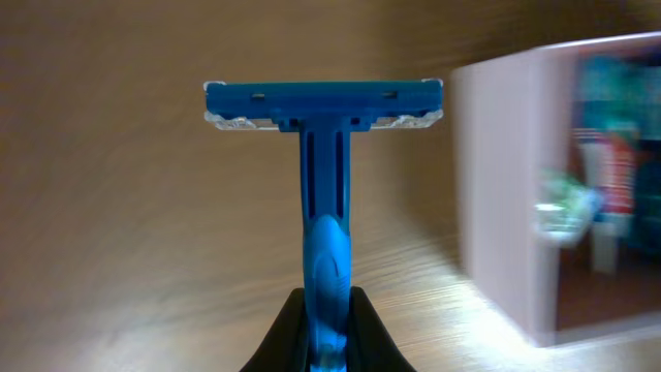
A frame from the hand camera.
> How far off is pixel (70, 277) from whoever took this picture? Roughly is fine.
26 centimeters.
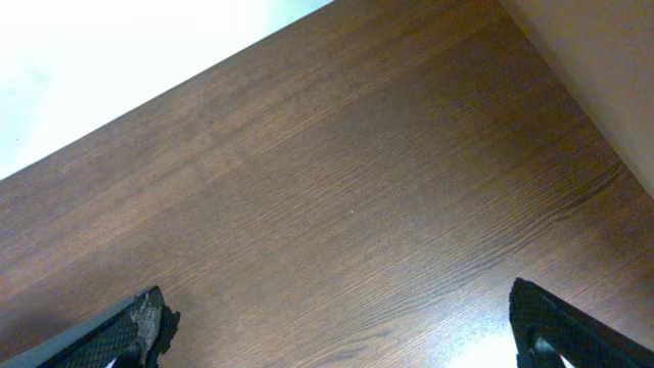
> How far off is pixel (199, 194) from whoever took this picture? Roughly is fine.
43 centimeters.
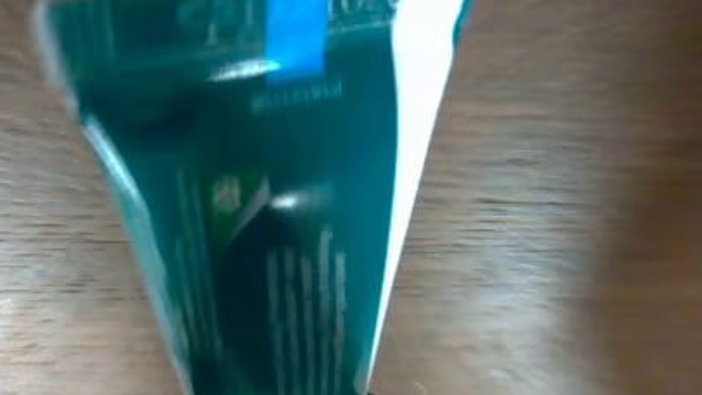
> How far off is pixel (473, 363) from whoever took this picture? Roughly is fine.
12 centimeters.
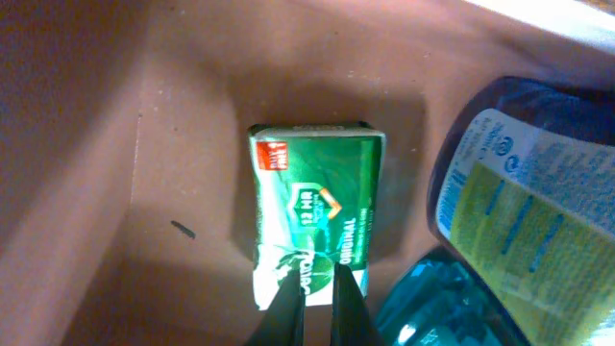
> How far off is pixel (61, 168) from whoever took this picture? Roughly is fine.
10 centimeters.
